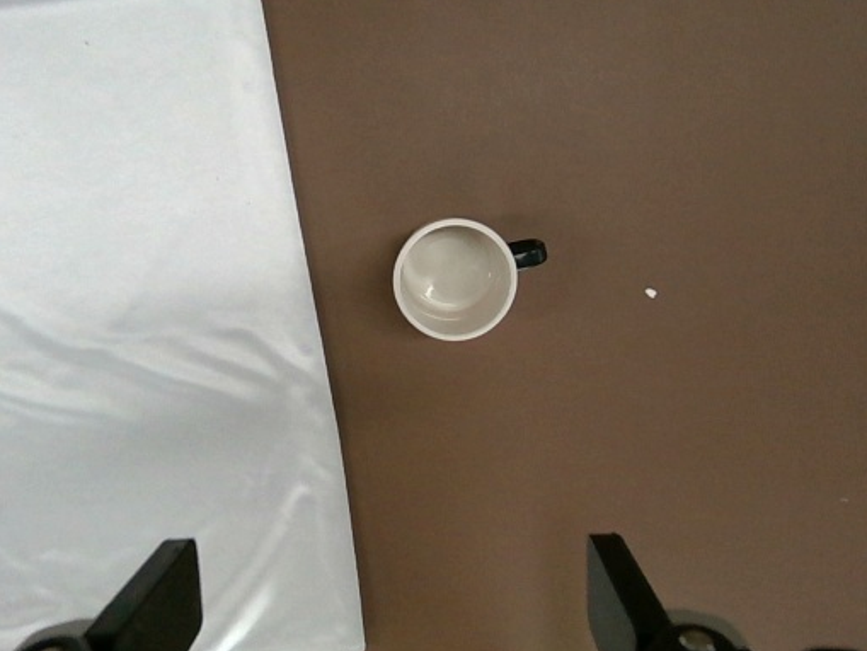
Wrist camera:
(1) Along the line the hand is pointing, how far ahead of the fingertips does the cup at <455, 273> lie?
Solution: roughly 427 millimetres
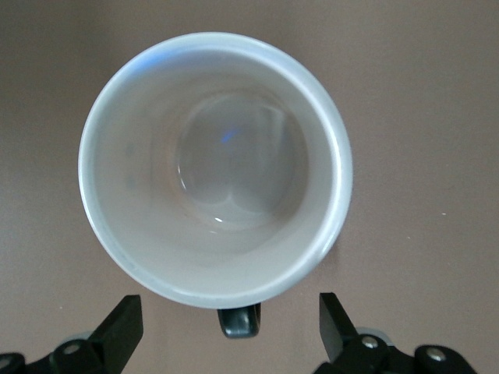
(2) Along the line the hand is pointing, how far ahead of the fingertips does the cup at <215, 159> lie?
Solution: roughly 33 millimetres
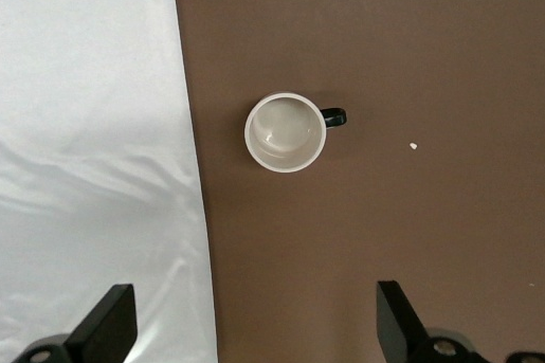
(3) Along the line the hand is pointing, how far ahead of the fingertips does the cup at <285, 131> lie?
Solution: roughly 400 millimetres
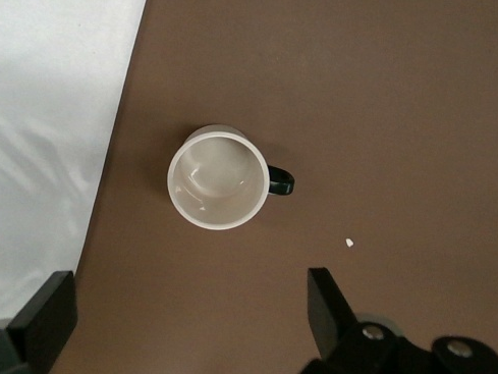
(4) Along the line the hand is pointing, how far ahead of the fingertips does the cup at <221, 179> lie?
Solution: roughly 283 millimetres
